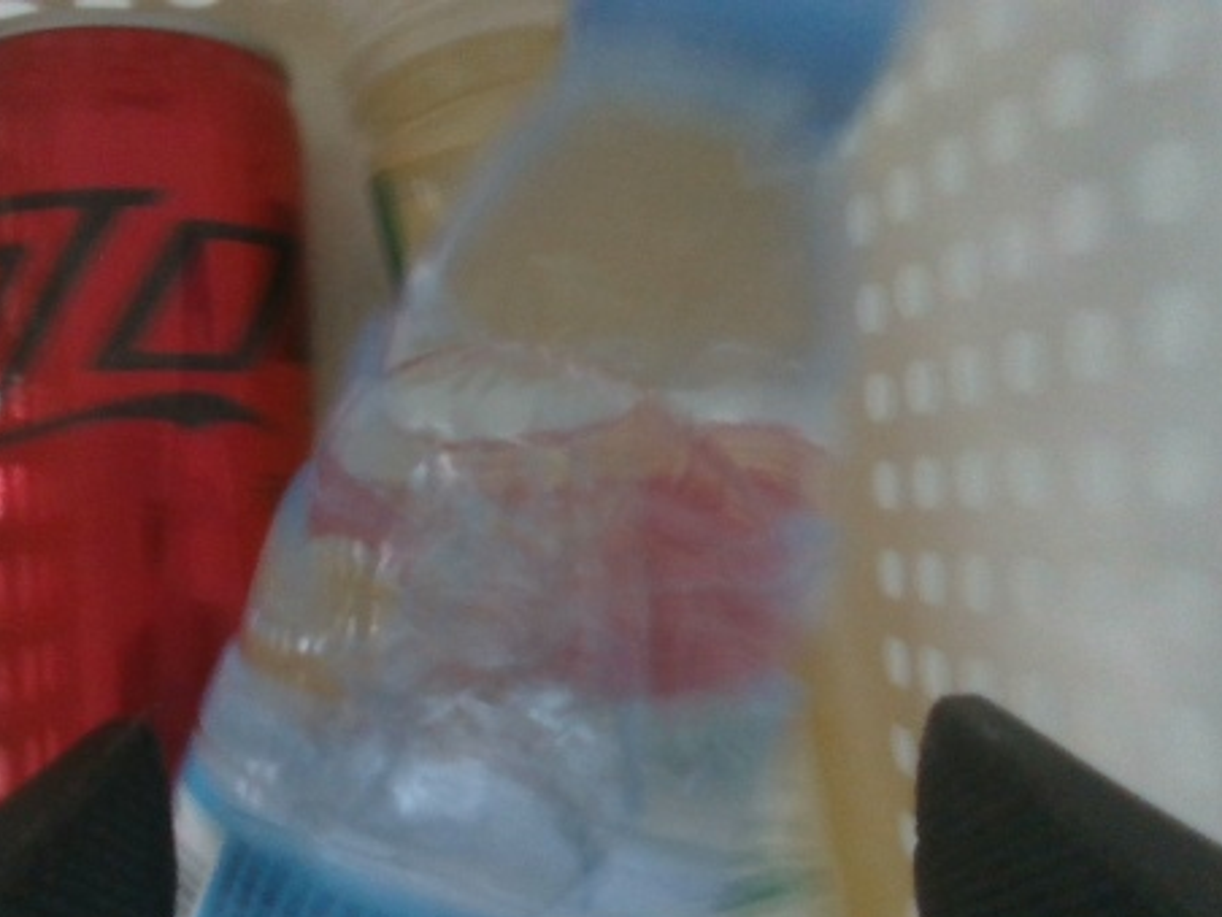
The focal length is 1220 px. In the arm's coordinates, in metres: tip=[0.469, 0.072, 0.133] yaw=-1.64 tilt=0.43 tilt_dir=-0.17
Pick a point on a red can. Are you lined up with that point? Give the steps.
Red can: pixel (123, 407)
Going straight down, the gripper lands at: (523, 711)
Error right in the picture ~ -0.057 m
Error up in the picture ~ 0.047 m
Picture right, in the arm's axes = (cos(yaw), sin(yaw)) = (cos(-1.64), sin(-1.64)) = (-0.069, -0.998)
Picture up, in the arm's axes = (-sin(yaw), cos(yaw)) = (0.998, -0.069)
Move = error right * picture right + error up * picture up = -0.057 * (-0.069, -0.998) + 0.047 * (0.998, -0.069) = (0.051, 0.054) m
Goal = tip + move = (0.469, 0.072) + (0.051, 0.054) = (0.520, 0.126) m
Length of the move = sqrt(0.051**2 + 0.054**2) = 0.074 m
Lined up (within 0.02 m)? 0.074 >= 0.02, so no
